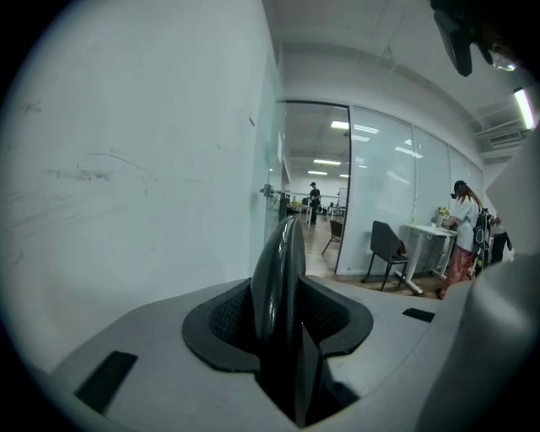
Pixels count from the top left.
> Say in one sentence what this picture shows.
A wide-angle view of an office-like room with glass partitions, an open doorway and a person standing at a white table, with dark gripper parts in the foreground.
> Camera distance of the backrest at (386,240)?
1126 mm.
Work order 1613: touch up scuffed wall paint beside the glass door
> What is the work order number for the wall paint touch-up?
Work order 1613
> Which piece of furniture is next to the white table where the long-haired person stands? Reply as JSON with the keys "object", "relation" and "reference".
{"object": "dark chair", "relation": "next to", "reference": "white table"}
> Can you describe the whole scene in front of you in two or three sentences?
A scuffed pale wall fills the left side, and an open doorway in the middle leads to another bright room where a person in dark clothes is standing. To the right, a long-haired person in a light top stands at a white table with a dark chair beside it, in front of glass panels. Black and grey parts of a gripper take up the foreground.
